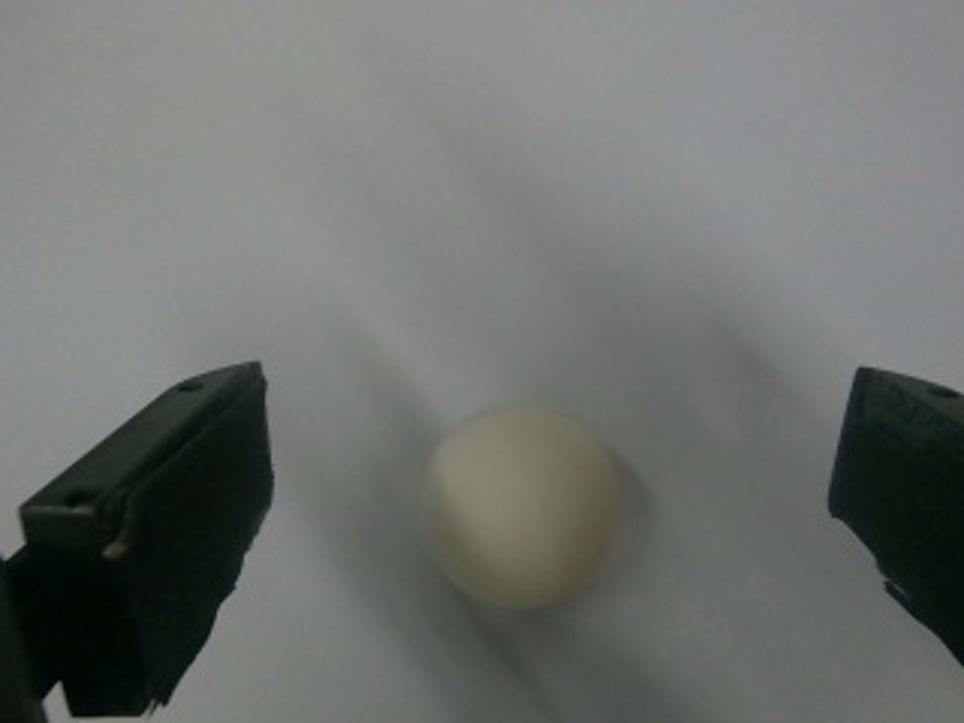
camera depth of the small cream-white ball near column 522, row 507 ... 4.8 in
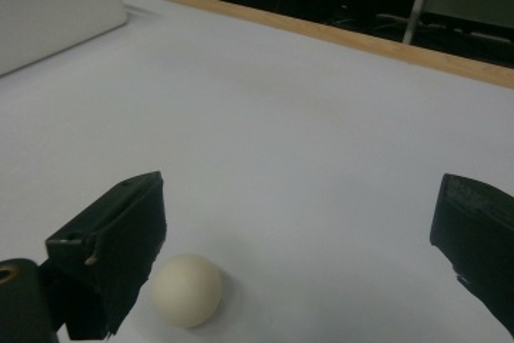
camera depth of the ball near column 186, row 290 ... 6.6 in
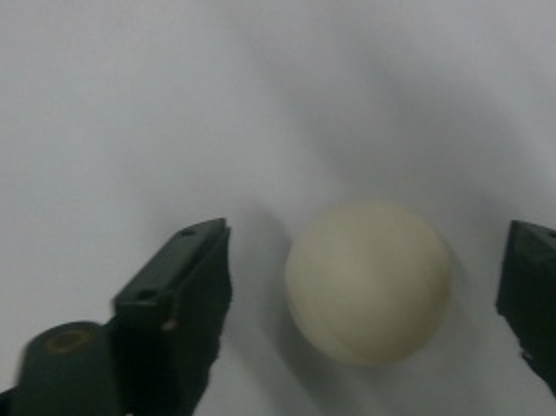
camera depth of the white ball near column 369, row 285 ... 3.8 in
